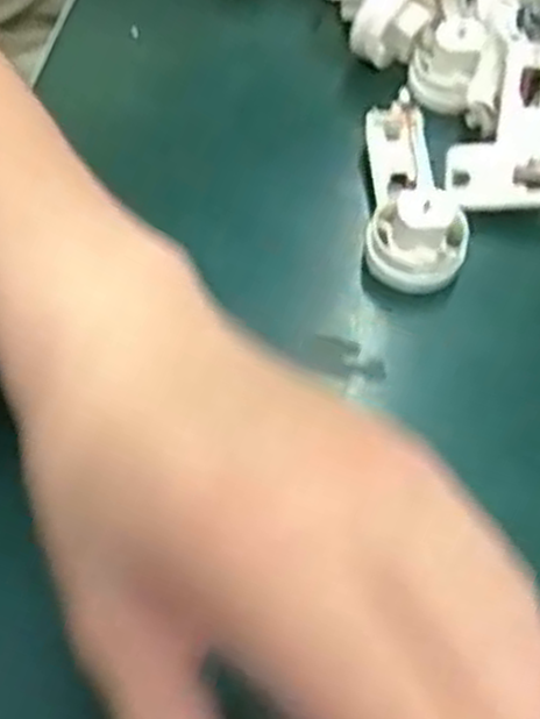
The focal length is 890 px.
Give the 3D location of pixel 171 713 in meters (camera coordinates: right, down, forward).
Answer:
(-0.020, 0.071, 0.167)

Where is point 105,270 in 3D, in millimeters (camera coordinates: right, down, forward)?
(-39, -19, 213)

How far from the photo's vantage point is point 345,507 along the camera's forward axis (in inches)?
5.76

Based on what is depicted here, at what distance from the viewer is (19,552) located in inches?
10.78

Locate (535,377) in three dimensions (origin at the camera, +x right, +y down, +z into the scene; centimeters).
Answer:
(10.3, 1.0, 36.6)

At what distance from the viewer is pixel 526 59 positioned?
0.42m

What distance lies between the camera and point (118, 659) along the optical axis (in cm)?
17.1

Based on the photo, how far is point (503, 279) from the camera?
395 millimetres

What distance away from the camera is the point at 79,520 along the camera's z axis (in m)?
0.17

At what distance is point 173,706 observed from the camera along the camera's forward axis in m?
0.17

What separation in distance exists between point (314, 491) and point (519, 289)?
0.27 metres

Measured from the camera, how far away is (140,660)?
0.558 ft

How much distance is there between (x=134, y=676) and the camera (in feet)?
0.56
